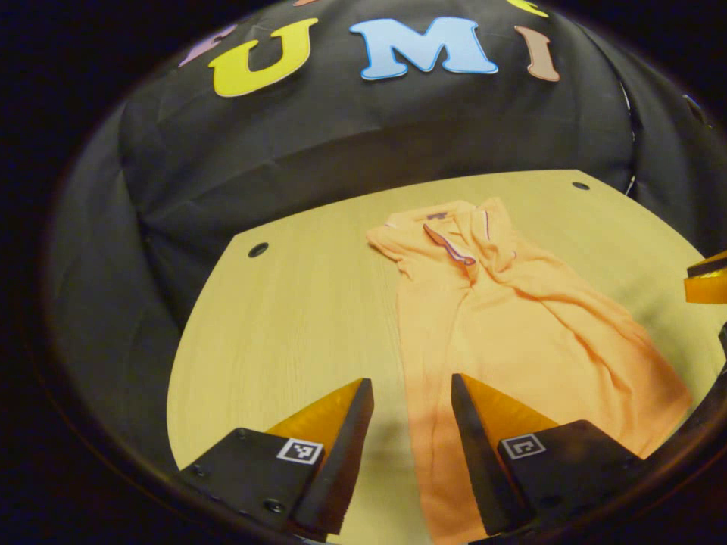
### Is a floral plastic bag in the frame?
no

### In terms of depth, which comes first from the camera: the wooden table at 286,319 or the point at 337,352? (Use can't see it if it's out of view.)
the point at 337,352

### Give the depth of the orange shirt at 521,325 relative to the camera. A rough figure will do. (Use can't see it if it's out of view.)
22 cm

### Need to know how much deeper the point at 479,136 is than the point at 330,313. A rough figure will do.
20 cm

